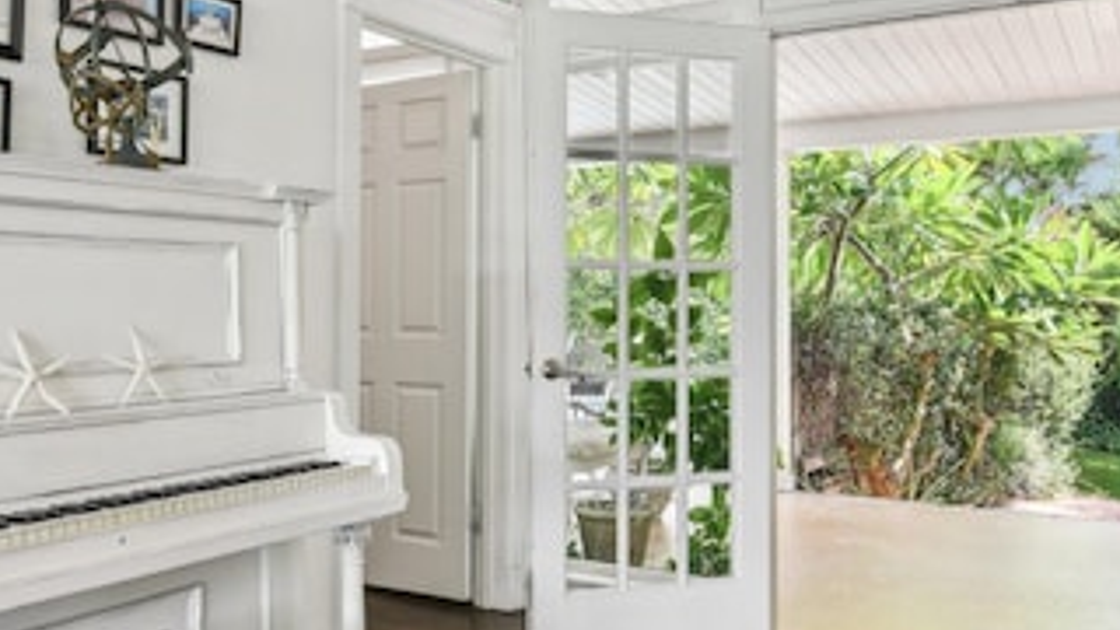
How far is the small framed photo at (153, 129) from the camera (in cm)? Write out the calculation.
Edge pixels: (90, 138), (188, 138)
Actual size ≈ 23.9 cm
Apparent size = 188 - 90 = 98 px
Focal length ≈ 1100 px
Depth = focal length * actual size / apparent size = 1100 * 23.9 / 98 = 268.3 cm
